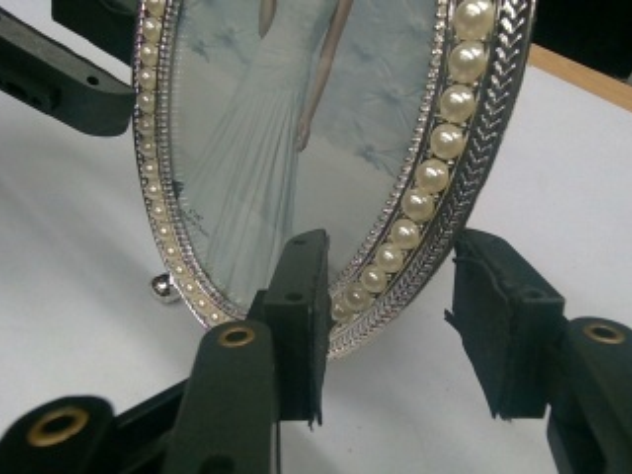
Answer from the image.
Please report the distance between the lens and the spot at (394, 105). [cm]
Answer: 8.9 cm
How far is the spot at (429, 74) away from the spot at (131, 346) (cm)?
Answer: 14.7 cm
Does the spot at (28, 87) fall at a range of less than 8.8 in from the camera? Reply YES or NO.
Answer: YES
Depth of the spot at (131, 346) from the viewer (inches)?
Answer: 6.6 in
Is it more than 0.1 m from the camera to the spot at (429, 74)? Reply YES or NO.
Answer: NO
